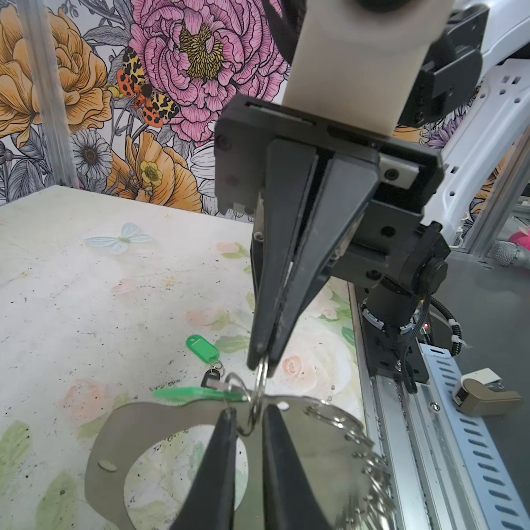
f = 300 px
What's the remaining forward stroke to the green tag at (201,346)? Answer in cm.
22.0 cm
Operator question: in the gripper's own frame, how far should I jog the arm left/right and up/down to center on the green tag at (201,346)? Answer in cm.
6.4 cm left, then 17.3 cm down
